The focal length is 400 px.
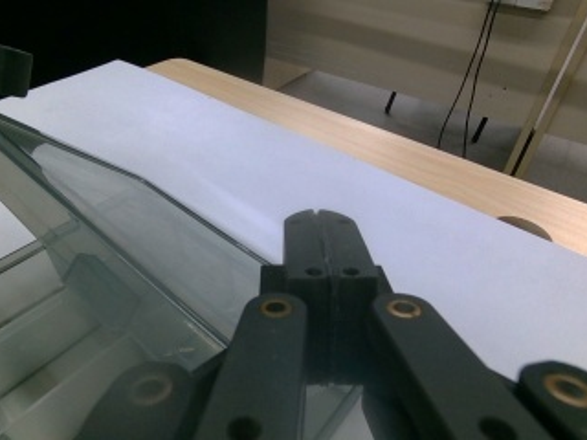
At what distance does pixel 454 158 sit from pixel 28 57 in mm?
377

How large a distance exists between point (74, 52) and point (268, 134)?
25.16 inches

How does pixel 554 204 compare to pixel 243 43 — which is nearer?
pixel 554 204

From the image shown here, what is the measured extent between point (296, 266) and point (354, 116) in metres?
1.880

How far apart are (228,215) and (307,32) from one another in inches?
56.68

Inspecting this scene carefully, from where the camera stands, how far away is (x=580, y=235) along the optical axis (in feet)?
1.112

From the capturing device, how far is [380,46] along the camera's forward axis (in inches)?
56.05

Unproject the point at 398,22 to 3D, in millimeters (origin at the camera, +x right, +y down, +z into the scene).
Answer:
(354, -665, 1346)

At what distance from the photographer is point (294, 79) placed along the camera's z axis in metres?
2.147

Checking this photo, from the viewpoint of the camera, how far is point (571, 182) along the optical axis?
1522 millimetres

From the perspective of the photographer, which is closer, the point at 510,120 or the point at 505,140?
the point at 510,120

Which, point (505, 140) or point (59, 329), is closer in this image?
point (59, 329)

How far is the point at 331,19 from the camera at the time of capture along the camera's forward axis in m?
1.467

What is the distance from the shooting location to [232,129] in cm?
41.4

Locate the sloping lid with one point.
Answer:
(105,220)

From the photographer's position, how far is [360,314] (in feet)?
0.262

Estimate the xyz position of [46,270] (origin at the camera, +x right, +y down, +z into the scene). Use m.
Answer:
(-0.152, 0.031, 0.240)

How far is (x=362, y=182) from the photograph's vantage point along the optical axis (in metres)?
0.350
